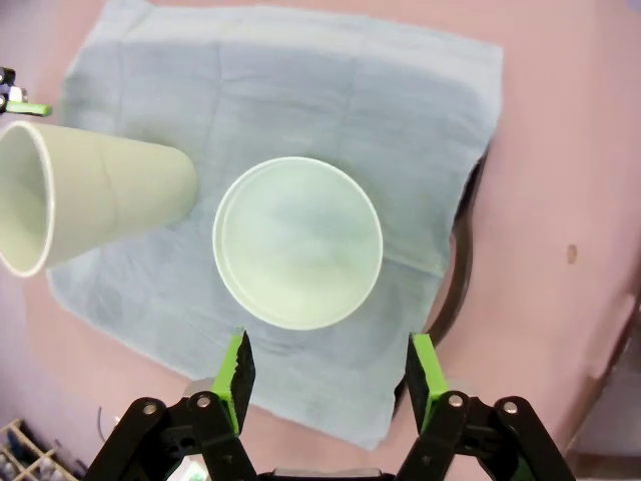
**Question:** How much distance separates the camera from the pale green bowl at pixel 298,243?
[A] 77 mm [B] 178 mm [C] 270 mm [D] 117 mm
**Answer:** C

**Question:** the camera and the pale green tumbler at pixel 90,195 more than 120 mm apart?
[A] Yes [B] No
**Answer:** A

**Question:** The pale green bowl at pixel 298,243 from the pale green tumbler at pixel 90,195, distance?
[A] 328 mm [B] 151 mm [C] 711 mm
**Answer:** B

